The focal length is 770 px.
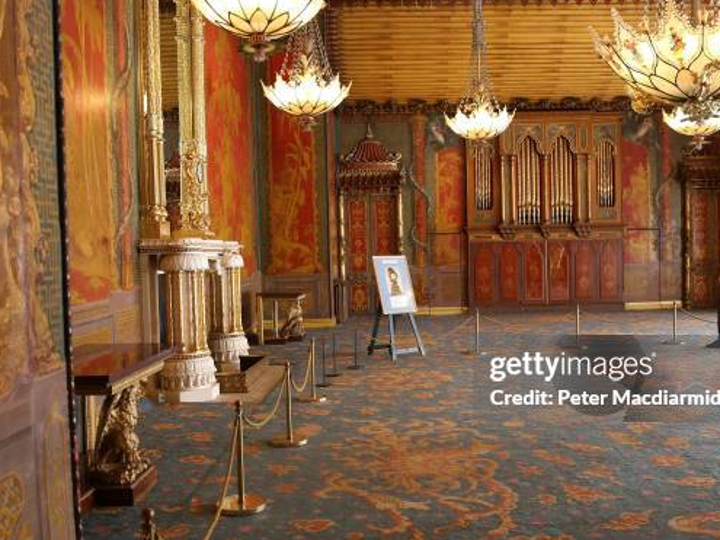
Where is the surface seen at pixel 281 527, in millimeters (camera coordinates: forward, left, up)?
(3807, 389, -1277)

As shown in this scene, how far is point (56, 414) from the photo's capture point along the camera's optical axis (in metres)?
2.26

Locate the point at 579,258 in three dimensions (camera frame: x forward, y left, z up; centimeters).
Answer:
(1559, -452, 24)

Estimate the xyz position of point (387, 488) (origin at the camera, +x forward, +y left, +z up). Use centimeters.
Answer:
(439, -16, -126)

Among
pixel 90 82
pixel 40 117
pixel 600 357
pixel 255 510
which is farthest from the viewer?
pixel 600 357

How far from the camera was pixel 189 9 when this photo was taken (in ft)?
28.5

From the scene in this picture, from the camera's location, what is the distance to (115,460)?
4425 mm

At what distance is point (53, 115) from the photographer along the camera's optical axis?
225 centimetres

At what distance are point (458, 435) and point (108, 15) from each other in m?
4.45

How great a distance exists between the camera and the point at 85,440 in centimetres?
487

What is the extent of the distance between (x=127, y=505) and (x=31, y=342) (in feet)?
7.99

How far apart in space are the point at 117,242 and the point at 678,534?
484 cm

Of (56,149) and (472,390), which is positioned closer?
(56,149)

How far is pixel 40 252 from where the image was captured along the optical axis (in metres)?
2.17

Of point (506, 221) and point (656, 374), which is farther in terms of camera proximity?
point (506, 221)

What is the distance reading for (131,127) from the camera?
275 inches

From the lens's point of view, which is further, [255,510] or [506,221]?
[506,221]

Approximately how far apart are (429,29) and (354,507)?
11.2 meters

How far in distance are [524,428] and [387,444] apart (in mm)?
1127

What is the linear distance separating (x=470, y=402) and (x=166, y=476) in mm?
2961

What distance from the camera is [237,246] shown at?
944cm

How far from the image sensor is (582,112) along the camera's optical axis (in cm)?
1558

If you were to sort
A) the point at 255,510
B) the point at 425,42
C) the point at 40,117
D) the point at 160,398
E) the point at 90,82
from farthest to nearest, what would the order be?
the point at 425,42 > the point at 160,398 > the point at 90,82 > the point at 255,510 > the point at 40,117
